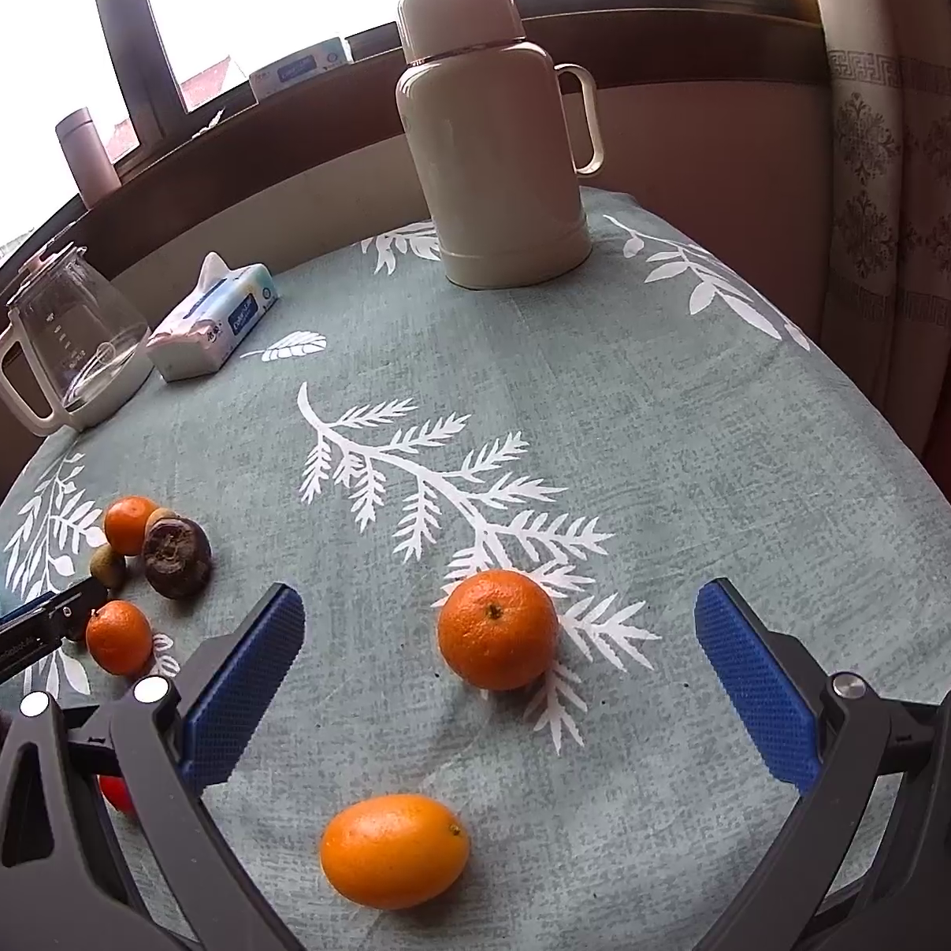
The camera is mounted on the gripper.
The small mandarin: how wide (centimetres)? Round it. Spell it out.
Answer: Four centimetres
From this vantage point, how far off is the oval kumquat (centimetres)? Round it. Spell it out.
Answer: Nine centimetres
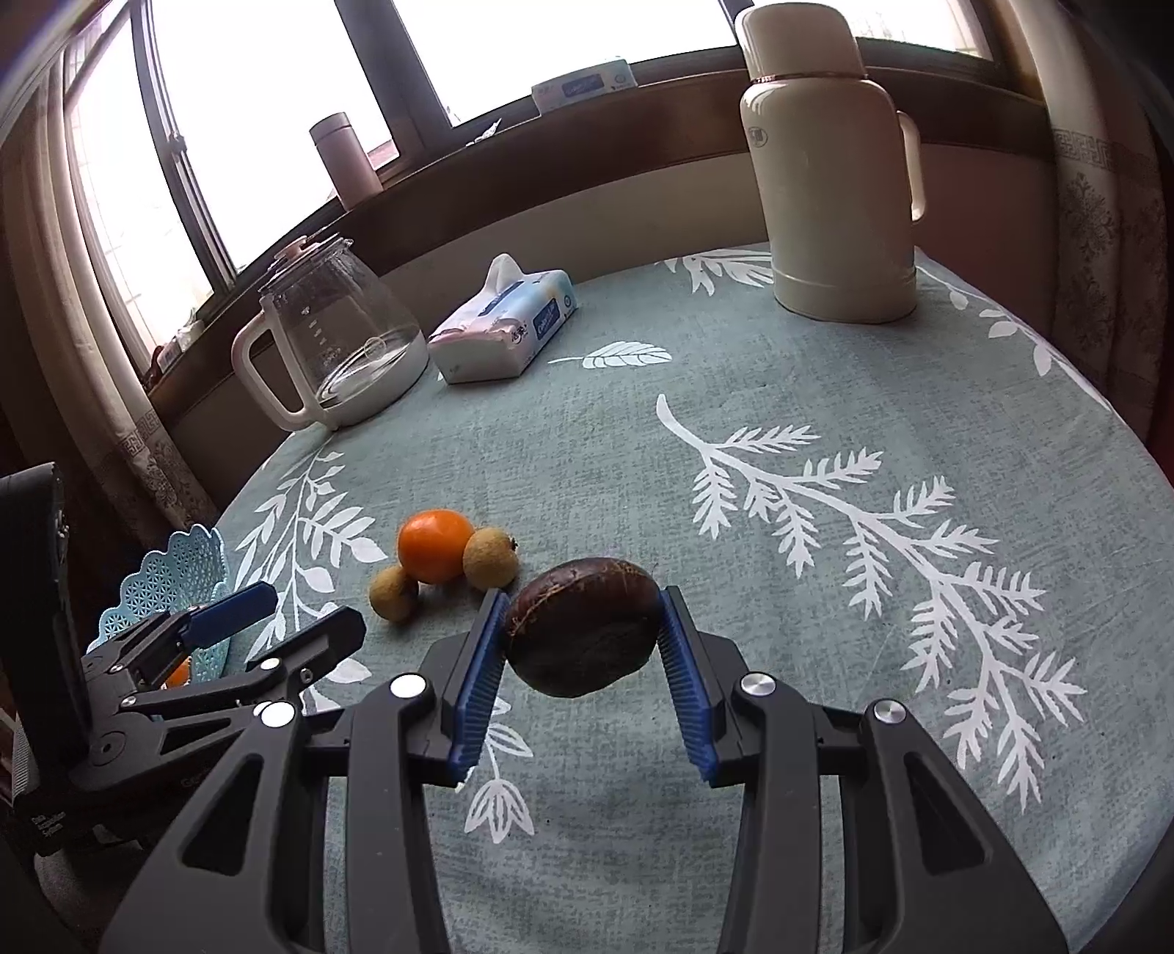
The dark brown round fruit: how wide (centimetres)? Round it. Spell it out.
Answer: Four centimetres
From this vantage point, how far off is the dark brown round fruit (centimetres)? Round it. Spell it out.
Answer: Ten centimetres
